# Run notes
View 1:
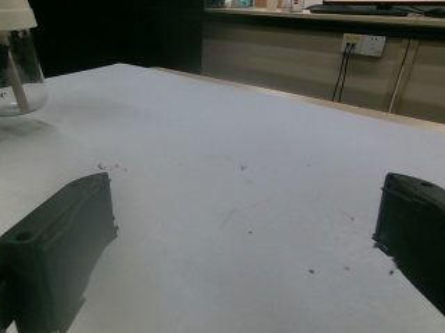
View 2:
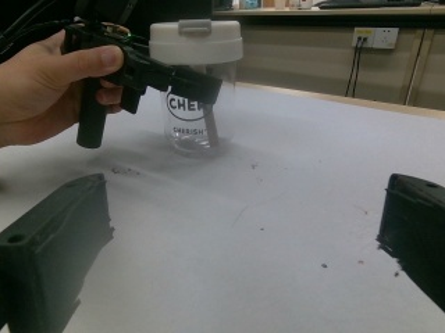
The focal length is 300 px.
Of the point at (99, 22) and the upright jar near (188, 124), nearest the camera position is the point at (99, 22).
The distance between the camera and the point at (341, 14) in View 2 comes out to 1.305 m.
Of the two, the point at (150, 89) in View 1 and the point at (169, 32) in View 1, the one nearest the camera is the point at (150, 89) in View 1.
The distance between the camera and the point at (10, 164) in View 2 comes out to 0.310 m.
